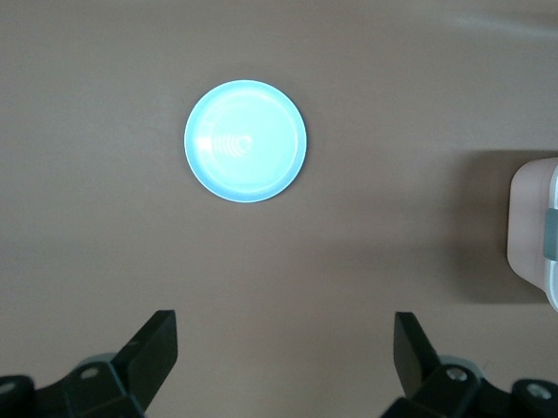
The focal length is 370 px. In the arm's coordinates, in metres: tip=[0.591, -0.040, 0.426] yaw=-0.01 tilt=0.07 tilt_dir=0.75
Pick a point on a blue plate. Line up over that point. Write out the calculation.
Blue plate: at (244, 134)
Going straight down, the gripper lands at: (288, 222)
Gap right in the image ≈ -0.063 m
Gap up in the image ≈ 0.141 m
Image right, in the arm's axes = (cos(yaw), sin(yaw)) = (cos(-0.01), sin(-0.01)) = (1.000, -0.010)
Image up, in the arm's axes = (-sin(yaw), cos(yaw)) = (0.010, 1.000)
Move = gap right * image right + gap up * image up = -0.063 * (1.000, -0.010) + 0.141 * (0.010, 1.000) = (-0.062, 0.142) m
New position = tip + move = (0.591, -0.040) + (-0.062, 0.142) = (0.529, 0.102) m
Distance to move = sqrt((-0.062)^2 + 0.142^2) = 0.155 m
Lined up to begin with (within 0.02 m)? 0.155 >= 0.02, so no
